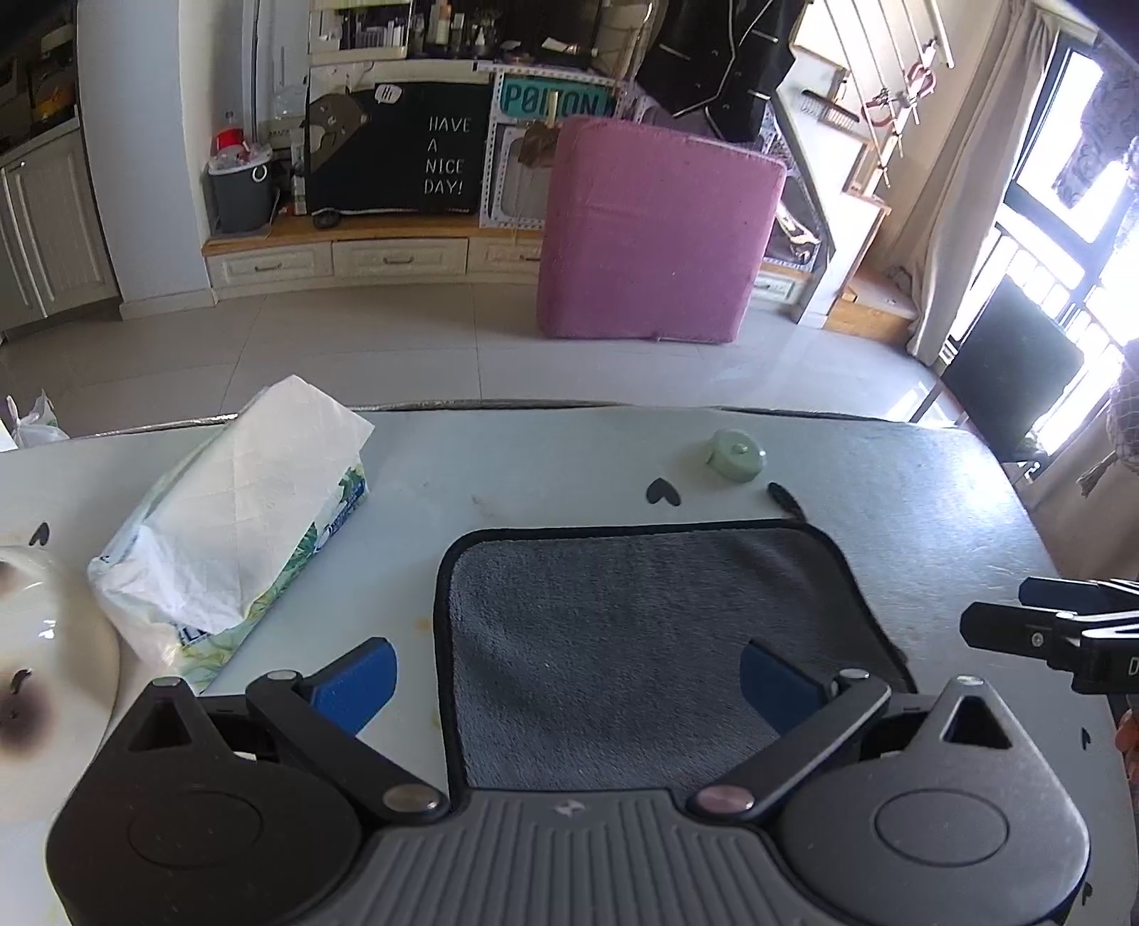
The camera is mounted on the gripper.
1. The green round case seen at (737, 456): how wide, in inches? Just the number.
1.9
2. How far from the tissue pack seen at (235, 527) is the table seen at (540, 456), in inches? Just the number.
8.7
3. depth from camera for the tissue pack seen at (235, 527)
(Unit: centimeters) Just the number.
24.6
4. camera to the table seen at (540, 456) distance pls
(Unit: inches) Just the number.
15.4
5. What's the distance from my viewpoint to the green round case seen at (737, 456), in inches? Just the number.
16.2
